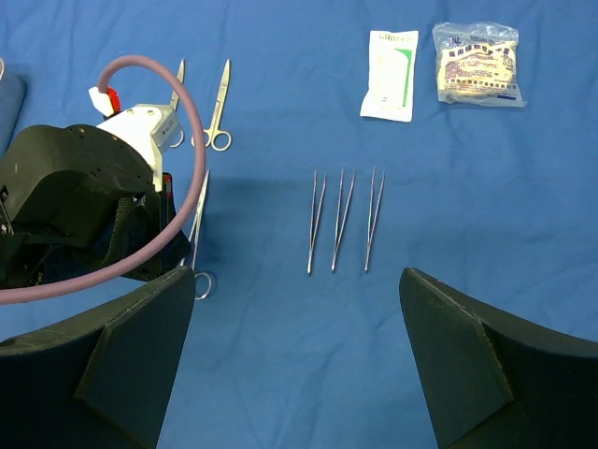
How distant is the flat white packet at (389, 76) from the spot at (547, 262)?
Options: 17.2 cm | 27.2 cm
27.2 cm
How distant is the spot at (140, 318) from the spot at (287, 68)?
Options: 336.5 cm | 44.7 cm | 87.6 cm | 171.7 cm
44.7 cm
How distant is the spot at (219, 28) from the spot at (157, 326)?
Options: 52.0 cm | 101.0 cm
52.0 cm
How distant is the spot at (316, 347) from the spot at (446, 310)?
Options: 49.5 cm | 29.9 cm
29.9 cm
